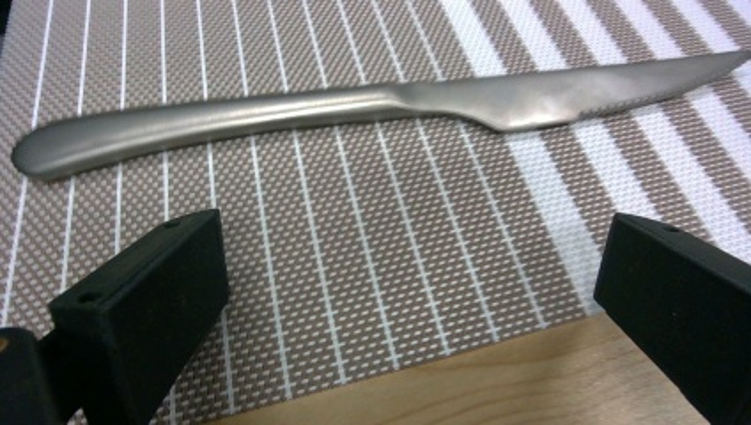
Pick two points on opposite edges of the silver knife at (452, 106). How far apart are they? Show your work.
Physical size ≈ 22.0 cm
Edge pixels: (14, 152), (715, 79)
Size in the image = √((715 − 14)² + (152 − 79)²) = 705 px
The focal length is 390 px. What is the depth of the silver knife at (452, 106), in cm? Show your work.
Distance = focal length × physical size ÷ size in the image = 390 × 22.0 ÷ 705 = 12.2 cm
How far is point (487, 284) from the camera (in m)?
0.101
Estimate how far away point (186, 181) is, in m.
0.111
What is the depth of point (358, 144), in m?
0.118
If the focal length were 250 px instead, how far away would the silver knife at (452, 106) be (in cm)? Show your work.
Distance = focal length × physical size ÷ size in the image = 250 × 22.0 ÷ 705 = 7.8 cm
